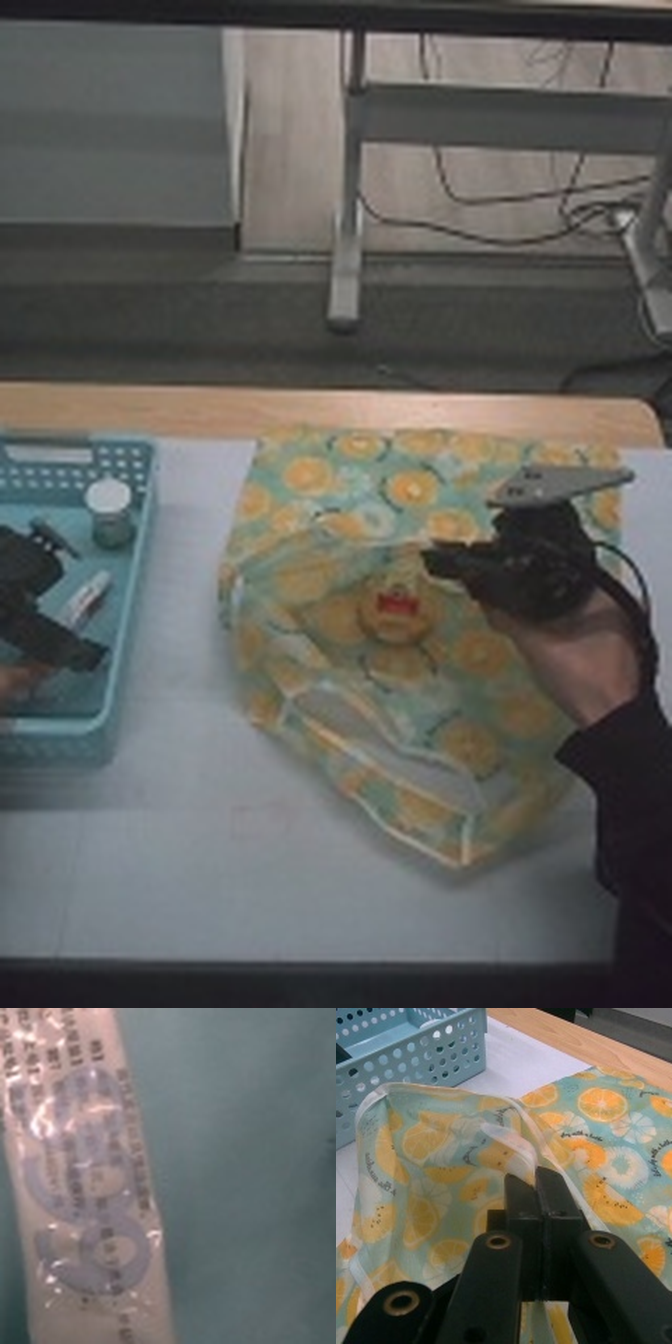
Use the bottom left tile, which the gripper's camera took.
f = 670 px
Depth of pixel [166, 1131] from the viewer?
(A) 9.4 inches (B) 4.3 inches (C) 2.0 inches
B
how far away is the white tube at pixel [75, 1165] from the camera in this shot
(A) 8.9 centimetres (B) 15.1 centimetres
A
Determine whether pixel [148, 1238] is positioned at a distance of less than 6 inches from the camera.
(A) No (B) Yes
B
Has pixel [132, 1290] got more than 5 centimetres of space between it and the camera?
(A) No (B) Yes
B
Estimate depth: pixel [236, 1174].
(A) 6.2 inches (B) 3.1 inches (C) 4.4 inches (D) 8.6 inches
C
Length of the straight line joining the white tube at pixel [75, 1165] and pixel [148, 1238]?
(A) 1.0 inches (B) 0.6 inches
B
